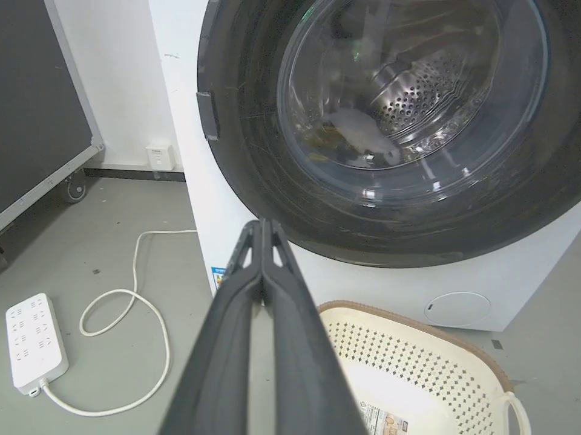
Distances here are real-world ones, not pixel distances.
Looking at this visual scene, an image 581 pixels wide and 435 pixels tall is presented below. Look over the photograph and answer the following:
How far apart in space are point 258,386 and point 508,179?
0.522 m

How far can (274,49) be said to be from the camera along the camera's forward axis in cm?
34.3

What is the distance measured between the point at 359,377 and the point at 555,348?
0.418 metres

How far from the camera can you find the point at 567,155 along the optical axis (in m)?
0.343

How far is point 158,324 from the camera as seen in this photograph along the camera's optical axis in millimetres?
652

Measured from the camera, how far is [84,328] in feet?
2.103

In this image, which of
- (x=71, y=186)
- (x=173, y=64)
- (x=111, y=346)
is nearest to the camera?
(x=173, y=64)

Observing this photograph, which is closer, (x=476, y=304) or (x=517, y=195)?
(x=517, y=195)

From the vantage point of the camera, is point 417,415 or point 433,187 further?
point 417,415

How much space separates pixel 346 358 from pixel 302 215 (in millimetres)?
319

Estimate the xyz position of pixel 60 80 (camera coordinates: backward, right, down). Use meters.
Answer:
(-0.848, -0.728, -0.435)

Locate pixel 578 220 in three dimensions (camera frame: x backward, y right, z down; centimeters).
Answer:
(-44.1, 41.4, 0.4)

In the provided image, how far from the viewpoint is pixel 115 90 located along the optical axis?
95.2 cm

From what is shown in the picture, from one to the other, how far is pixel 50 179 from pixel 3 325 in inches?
17.48

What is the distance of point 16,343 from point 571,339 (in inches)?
46.51

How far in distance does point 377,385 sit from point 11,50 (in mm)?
1167

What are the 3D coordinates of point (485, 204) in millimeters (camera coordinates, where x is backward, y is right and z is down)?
(-399, 252, -17)

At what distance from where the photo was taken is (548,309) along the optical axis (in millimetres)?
699

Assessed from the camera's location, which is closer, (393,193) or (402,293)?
(393,193)

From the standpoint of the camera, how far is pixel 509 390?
0.410 meters

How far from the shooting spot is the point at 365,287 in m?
0.584

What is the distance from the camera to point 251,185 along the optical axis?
428 millimetres

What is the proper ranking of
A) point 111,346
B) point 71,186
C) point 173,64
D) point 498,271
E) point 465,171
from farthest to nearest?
point 71,186, point 111,346, point 498,271, point 465,171, point 173,64
